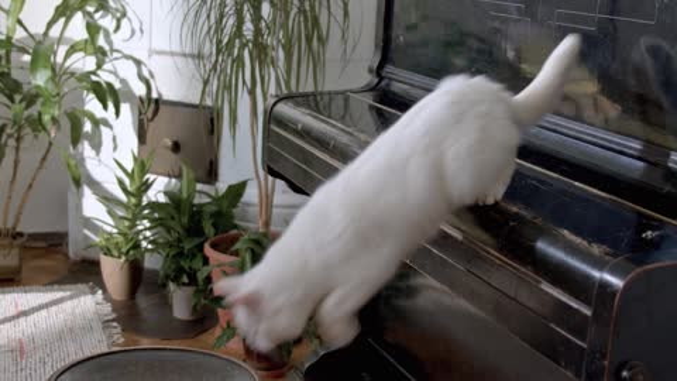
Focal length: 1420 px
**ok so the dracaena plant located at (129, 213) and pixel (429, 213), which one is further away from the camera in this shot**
the dracaena plant located at (129, 213)

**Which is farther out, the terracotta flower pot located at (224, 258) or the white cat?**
the terracotta flower pot

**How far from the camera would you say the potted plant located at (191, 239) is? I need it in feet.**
12.8 ft

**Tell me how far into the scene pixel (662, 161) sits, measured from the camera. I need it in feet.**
7.6 ft

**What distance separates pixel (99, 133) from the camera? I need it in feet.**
14.2 ft

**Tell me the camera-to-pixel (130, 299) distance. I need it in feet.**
13.7 ft

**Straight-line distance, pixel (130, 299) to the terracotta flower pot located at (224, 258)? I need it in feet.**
1.9 ft

